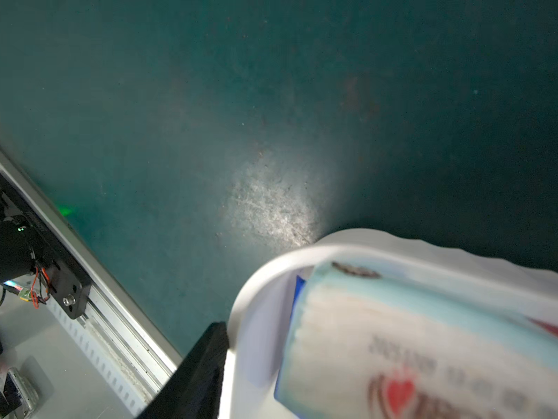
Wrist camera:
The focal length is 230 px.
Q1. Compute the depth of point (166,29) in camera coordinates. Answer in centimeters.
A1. 15.4 centimeters

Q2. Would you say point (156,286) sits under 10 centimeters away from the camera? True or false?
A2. false

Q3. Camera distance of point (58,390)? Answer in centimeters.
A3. 35.9 centimeters

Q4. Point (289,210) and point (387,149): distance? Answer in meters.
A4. 0.062 meters

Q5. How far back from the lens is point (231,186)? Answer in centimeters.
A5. 16.1 centimeters

